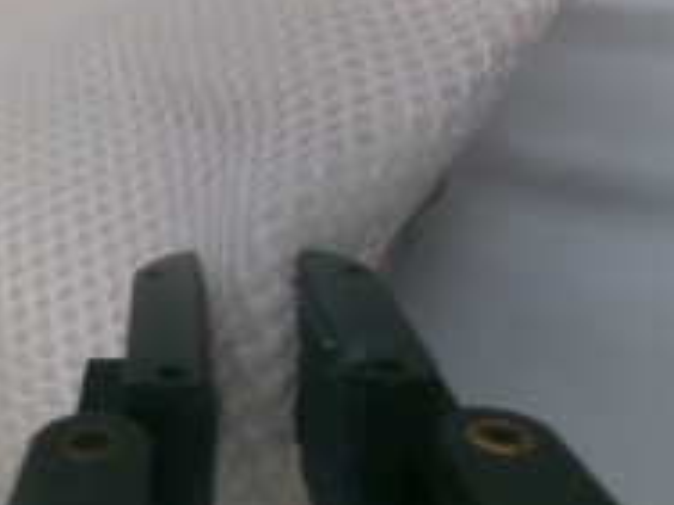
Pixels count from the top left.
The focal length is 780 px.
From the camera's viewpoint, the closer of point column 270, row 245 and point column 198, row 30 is point column 270, row 245.
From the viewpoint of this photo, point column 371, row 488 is 77 millimeters away.
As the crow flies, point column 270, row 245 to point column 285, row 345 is 22 millimeters.
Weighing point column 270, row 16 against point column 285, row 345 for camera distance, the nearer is point column 285, row 345.
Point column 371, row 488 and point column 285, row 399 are 23 millimeters apart.
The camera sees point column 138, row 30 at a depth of 175 millimeters.
